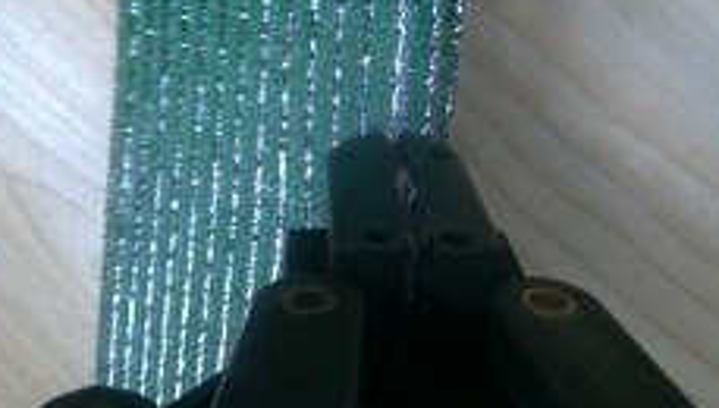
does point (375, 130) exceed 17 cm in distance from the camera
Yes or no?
No
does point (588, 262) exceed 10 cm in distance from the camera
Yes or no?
Yes
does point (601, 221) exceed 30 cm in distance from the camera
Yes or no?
No
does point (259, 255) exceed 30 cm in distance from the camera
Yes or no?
No
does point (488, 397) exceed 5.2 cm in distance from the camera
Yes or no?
Yes
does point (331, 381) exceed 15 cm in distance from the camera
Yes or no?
No
